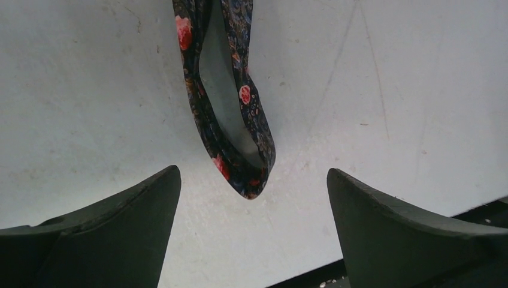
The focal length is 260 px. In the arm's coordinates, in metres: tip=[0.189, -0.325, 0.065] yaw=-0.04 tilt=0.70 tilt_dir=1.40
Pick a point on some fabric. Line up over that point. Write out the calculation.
Fabric: pixel (245, 176)
Going straight down, the gripper lands at: (244, 155)
Error right in the image ≈ -0.001 m
Error up in the image ≈ -0.012 m
Image right, in the arm's axes = (cos(yaw), sin(yaw)) = (cos(-0.04), sin(-0.04)) = (0.999, -0.040)
Image up, in the arm's axes = (-sin(yaw), cos(yaw)) = (0.040, 0.999)
Move = error right × image right + error up × image up = -0.001 × (0.999, -0.040) + (-0.012) × (0.040, 0.999) = (-0.001, -0.012) m
New position = tip + move = (0.189, -0.325) + (-0.001, -0.012) = (0.188, -0.337) m
Distance to move = √((-0.001)² + (-0.012)²) = 0.012 m
Lined up already (within 0.02 m)? 0.012 < 0.02, so yes
